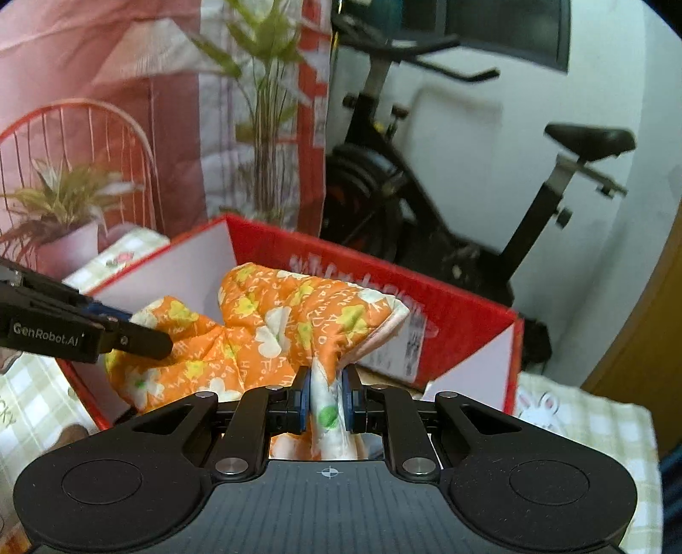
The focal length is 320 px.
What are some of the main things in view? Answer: Robot grippers, floral cloth, box, exercise bike, tablecloth
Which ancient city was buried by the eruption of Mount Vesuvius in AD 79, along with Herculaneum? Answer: Pompeii
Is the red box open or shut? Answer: Open
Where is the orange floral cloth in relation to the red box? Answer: The orange floral cloth is partly inside the red box.
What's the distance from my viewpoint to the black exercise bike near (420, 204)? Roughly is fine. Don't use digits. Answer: thirty-four inches
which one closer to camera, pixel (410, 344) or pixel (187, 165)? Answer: pixel (410, 344)
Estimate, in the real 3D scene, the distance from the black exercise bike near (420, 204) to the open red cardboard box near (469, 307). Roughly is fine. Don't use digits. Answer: twenty-eight inches
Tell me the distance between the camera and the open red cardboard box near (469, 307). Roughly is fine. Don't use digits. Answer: nine inches
